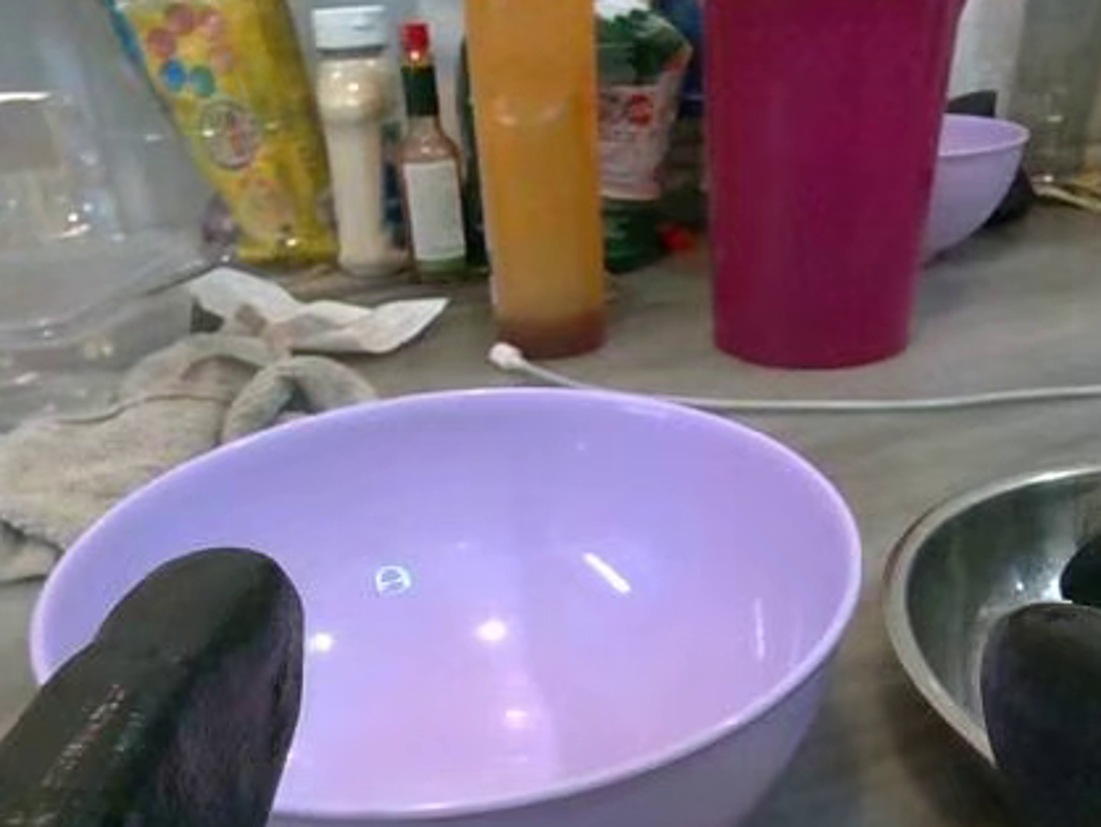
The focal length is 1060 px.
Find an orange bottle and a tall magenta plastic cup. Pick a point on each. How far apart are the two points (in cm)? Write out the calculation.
Orange bottle: pixel (528, 3), depth ≈ 40.8 cm
Tall magenta plastic cup: pixel (825, 59), depth ≈ 38.9 cm
Gap in the image plane ≈ 11.5 cm
Depth gap = 40.8 − 38.9 = 1.9 cm
Total distance = √(gap in the image plane² + depth gap²) = √(11.5² + 1.9²) = 11.7 cm
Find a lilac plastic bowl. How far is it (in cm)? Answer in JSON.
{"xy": [580, 599], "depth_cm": 25.2}
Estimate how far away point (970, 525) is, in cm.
25.5
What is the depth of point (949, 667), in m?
0.24
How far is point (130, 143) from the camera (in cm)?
57.7
